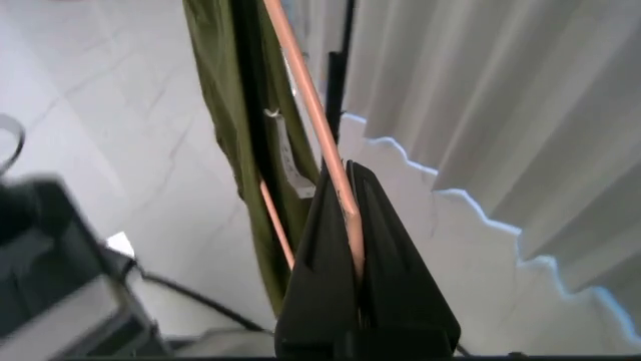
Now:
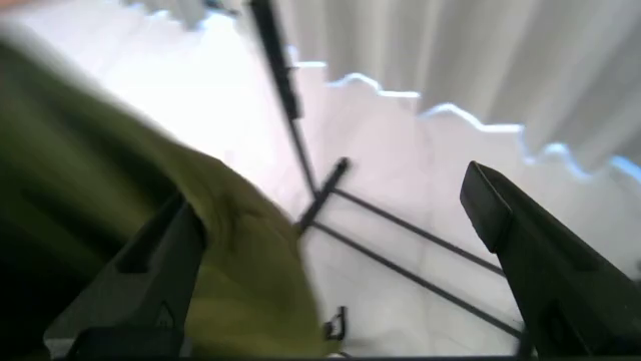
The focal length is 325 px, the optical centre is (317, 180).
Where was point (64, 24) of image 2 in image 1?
[163, 18]
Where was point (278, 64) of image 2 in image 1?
[334, 105]
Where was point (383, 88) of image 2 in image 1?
[408, 158]
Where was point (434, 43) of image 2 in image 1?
[464, 134]
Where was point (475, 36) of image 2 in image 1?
[500, 140]
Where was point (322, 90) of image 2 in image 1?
[359, 144]
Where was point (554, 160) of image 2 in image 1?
[542, 272]
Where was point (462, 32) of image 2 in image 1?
[490, 133]
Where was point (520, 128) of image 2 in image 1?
[517, 232]
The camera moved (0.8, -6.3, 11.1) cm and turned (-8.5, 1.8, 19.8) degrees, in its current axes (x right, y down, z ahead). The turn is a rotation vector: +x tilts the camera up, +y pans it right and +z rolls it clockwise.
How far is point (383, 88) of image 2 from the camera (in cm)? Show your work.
Same point in image 1: (408, 158)
Lens distortion: small
Without the rotation = (408, 158) rotated by (8.5, -1.8, -19.8) degrees = (378, 81)
Parallax in y = 81 − 88 = -7 px, too small to triangulate
Depth ≈ 133.6 cm
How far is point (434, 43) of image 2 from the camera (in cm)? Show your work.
Same point in image 1: (464, 134)
Lens distortion: small
Without the rotation = (464, 134) rotated by (8.5, -1.8, -19.8) degrees = (425, 38)
Parallax in x = 425 − 434 = -9 px, too small to triangulate
Depth ≈ 104.0 cm
